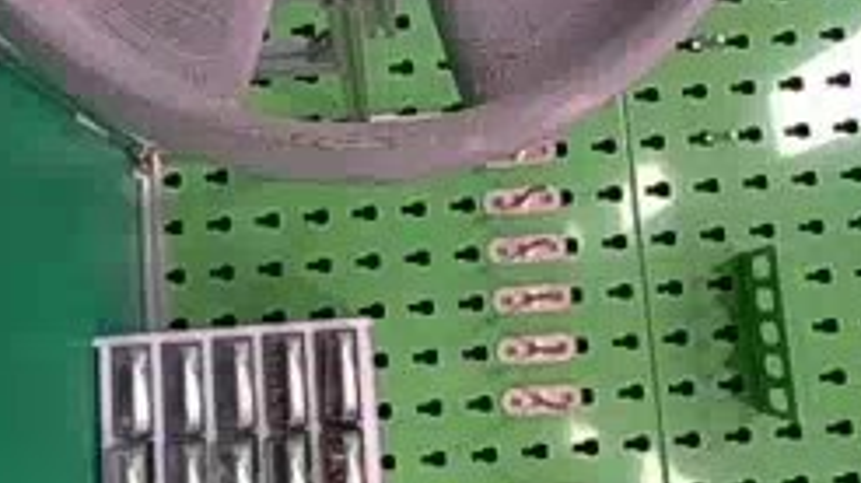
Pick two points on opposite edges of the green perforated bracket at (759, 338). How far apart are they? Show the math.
Real size ~ 15.6 cm
Opposite edges: (747, 252), (770, 415)
Size in pixels = sqrt((770 - 747)**2 + (415 - 252)**2) = 165 px
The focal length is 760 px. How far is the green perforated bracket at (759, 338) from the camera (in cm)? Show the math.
Distance from the camera = focal length * real size / size in pixels = 760 * 15.6 / 165 = 71.9 cm
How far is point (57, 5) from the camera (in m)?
0.23
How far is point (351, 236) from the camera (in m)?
0.77
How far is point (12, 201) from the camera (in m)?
0.51
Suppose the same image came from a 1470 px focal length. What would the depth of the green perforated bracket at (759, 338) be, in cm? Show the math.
Distance from the camera = focal length * real size / size in pixels = 1470 * 15.6 / 165 = 139.0 cm
